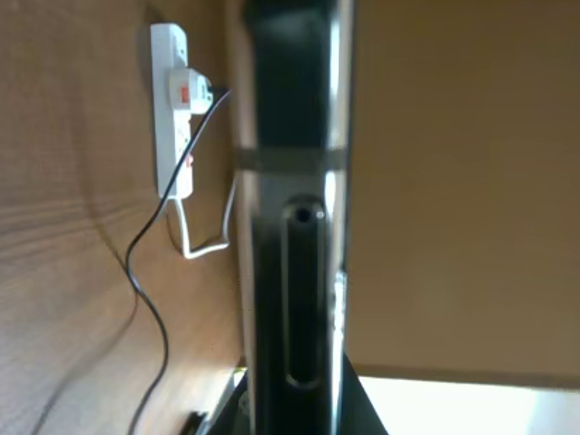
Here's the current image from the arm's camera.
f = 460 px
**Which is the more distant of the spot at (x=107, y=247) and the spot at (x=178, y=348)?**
The spot at (x=178, y=348)

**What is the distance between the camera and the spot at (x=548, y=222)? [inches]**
Approximately 33.7 inches

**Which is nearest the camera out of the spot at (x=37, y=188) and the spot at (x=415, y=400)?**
The spot at (x=37, y=188)

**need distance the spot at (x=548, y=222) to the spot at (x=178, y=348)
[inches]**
Approximately 27.8 inches

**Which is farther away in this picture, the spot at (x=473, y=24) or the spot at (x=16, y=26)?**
The spot at (x=473, y=24)

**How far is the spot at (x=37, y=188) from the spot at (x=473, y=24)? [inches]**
Approximately 31.1 inches

